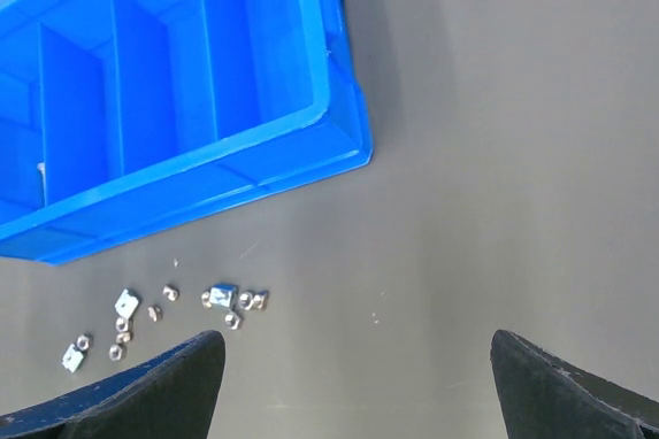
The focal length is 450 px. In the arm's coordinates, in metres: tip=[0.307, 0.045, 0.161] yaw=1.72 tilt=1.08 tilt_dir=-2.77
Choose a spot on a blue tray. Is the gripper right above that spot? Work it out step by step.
Blue tray: pixel (154, 115)
Going straight down, the gripper lands at: (446, 347)
Error right in the image ≈ -0.222 m
Error up in the image ≈ 0.182 m
Image right, in the arm's axes = (cos(yaw), sin(yaw)) = (cos(1.72), sin(1.72)) = (-0.149, 0.989)
Image up, in the arm's axes = (-sin(yaw), cos(yaw)) = (-0.989, -0.149)
Move = error right * image right + error up * image up = -0.222 * (-0.149, 0.989) + 0.182 * (-0.989, -0.149) = (-0.147, -0.247) m
New position = tip + move = (0.307, 0.045) + (-0.147, -0.247) = (0.160, -0.202) m
Length of the move = sqrt((-0.147)^2 + (-0.247)^2) = 0.287 m
Lined up (within 0.02 m)? 0.287 >= 0.02, so no
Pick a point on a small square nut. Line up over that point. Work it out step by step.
Small square nut: pixel (129, 301)
Going straight down, the gripper lands at: (446, 347)
Error right in the image ≈ -0.266 m
Error up in the image ≈ 0.037 m
Image right, in the arm's axes = (cos(yaw), sin(yaw)) = (cos(1.72), sin(1.72)) = (-0.149, 0.989)
Image up, in the arm's axes = (-sin(yaw), cos(yaw)) = (-0.989, -0.149)
Move = error right * image right + error up * image up = -0.266 * (-0.149, 0.989) + 0.037 * (-0.989, -0.149) = (0.003, -0.269) m
New position = tip + move = (0.307, 0.045) + (0.003, -0.269) = (0.310, -0.224) m
Length of the move = sqrt(0.003^2 + (-0.269)^2) = 0.269 m
Already lined up (within 0.02 m)? 0.269 >= 0.02, so no
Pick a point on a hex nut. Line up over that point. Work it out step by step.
Hex nut: pixel (169, 292)
Going straight down, the gripper lands at: (446, 347)
Error right in the image ≈ -0.225 m
Error up in the image ≈ 0.044 m
Image right, in the arm's axes = (cos(yaw), sin(yaw)) = (cos(1.72), sin(1.72)) = (-0.149, 0.989)
Image up, in the arm's axes = (-sin(yaw), cos(yaw)) = (-0.989, -0.149)
Move = error right * image right + error up * image up = -0.225 * (-0.149, 0.989) + 0.044 * (-0.989, -0.149) = (-0.010, -0.229) m
New position = tip + move = (0.307, 0.045) + (-0.010, -0.229) = (0.297, -0.184) m
Length of the move = sqrt((-0.010)^2 + (-0.229)^2) = 0.229 m
Already lined up (within 0.02 m)? 0.229 >= 0.02, so no
